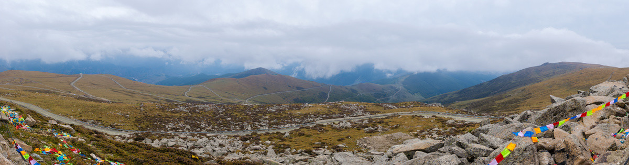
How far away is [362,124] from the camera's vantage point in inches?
2251

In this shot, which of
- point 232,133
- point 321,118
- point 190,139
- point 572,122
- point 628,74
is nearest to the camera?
point 572,122

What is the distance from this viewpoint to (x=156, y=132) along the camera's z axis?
47.1 m

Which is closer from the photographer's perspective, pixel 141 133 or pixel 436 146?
pixel 436 146

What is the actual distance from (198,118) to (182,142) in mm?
33749

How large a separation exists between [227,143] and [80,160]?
2385cm

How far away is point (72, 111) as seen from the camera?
56.4 meters

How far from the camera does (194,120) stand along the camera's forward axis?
6347 cm

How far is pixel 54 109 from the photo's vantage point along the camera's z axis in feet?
184

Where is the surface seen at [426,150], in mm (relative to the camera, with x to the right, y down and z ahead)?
(8783, 5282, 19109)

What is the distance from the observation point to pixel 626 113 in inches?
603

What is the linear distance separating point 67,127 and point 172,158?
33.4 feet

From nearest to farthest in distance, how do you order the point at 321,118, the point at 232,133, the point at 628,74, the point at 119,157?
the point at 119,157, the point at 628,74, the point at 232,133, the point at 321,118

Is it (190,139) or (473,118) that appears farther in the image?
(473,118)

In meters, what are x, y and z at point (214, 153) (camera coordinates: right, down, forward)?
(-12.04, 8.53, 29.48)

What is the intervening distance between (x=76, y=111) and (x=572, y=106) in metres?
84.1

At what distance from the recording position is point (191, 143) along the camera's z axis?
113 feet

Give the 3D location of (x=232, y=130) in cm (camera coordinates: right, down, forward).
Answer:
(-1861, 1101, 5584)

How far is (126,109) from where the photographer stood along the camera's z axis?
2530 inches

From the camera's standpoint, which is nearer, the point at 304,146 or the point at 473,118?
the point at 304,146

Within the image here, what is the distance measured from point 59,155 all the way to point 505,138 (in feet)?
91.8

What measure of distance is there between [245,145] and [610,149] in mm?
35639

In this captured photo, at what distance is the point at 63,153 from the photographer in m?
14.9
